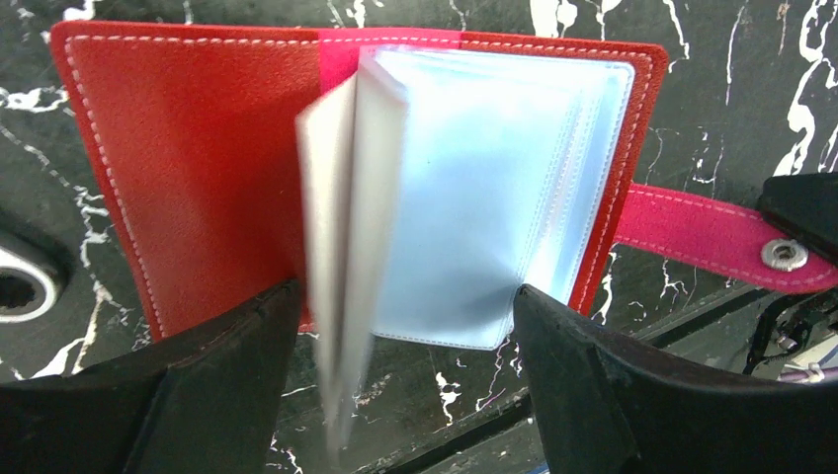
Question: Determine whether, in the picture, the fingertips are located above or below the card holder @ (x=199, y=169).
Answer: below

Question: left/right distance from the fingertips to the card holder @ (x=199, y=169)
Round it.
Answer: 5 cm left

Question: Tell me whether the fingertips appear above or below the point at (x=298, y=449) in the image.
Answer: above

